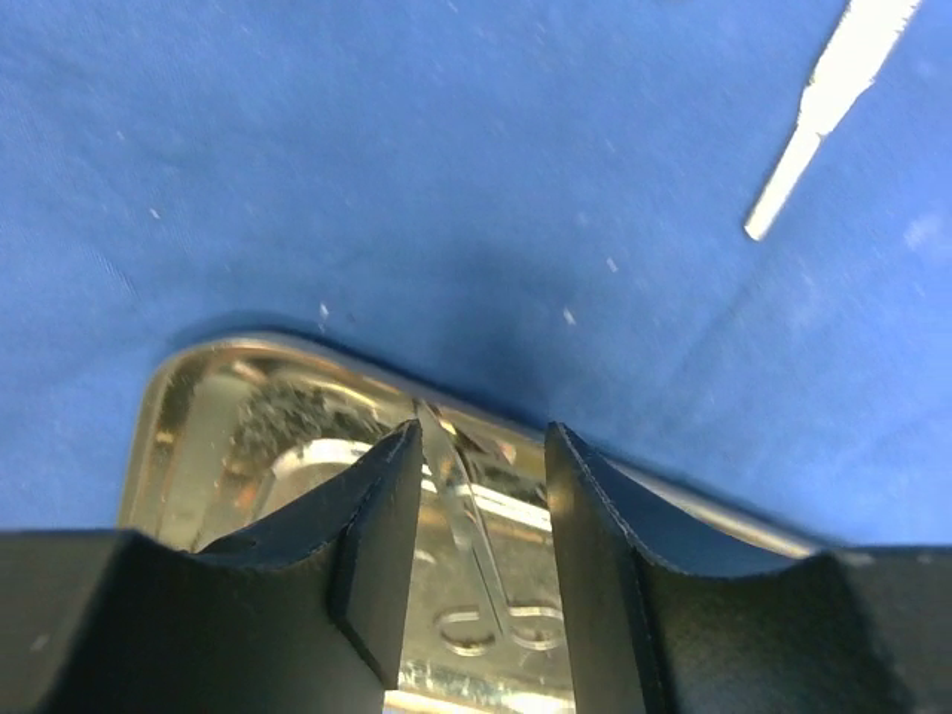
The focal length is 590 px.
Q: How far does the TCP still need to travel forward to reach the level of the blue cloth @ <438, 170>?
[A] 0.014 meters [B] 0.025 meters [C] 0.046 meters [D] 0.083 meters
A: [B]
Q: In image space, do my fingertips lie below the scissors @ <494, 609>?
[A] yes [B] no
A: [B]
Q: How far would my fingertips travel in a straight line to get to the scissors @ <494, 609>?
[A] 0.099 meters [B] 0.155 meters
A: [A]
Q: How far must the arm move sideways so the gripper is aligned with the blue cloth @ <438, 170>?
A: Left by 0.009 meters.
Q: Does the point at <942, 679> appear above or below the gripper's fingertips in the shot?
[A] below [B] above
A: [A]
